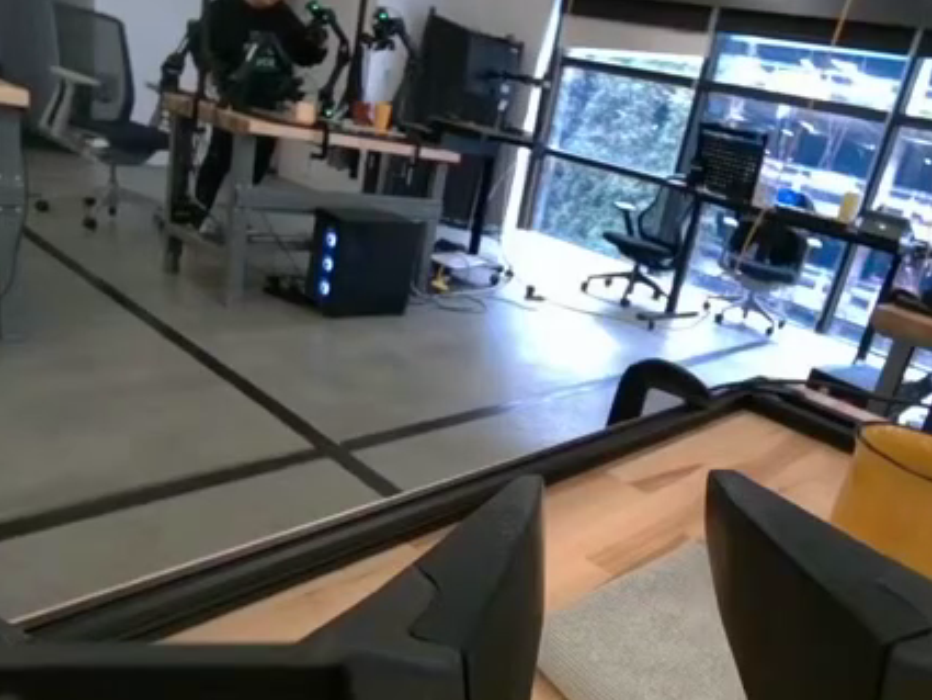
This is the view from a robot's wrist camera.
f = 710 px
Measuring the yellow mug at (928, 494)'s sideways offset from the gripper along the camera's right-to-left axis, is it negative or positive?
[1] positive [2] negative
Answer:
2
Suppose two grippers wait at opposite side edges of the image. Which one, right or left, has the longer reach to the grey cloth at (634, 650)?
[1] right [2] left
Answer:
2
